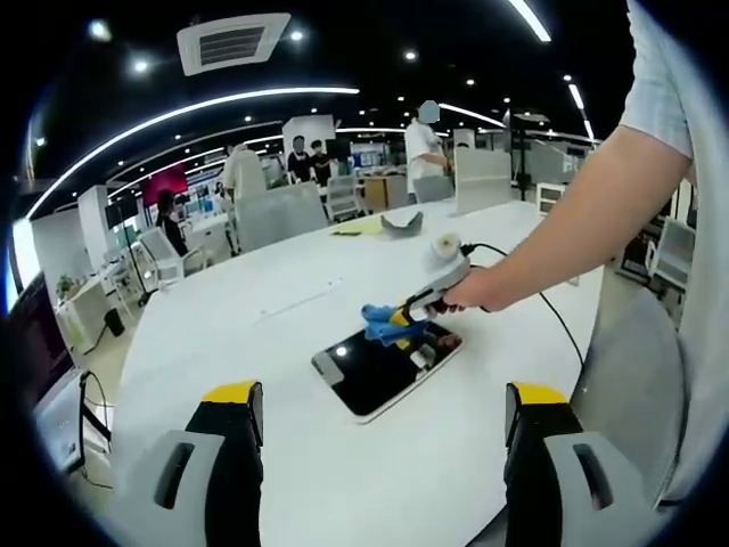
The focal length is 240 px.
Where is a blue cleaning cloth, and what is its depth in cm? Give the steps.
Location: (381, 329)
Edges: (363, 316), (415, 336)
Size in pixels = √((415 - 363)² + (336 - 316)²) = 56 px
Real size ≈ 10.7 cm
Depth = focal length × real size / size in pixels = 240 × 10.7 / 56 = 45.9 cm
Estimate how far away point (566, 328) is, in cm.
38.3
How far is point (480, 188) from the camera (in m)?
1.282
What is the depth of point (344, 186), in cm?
315.9
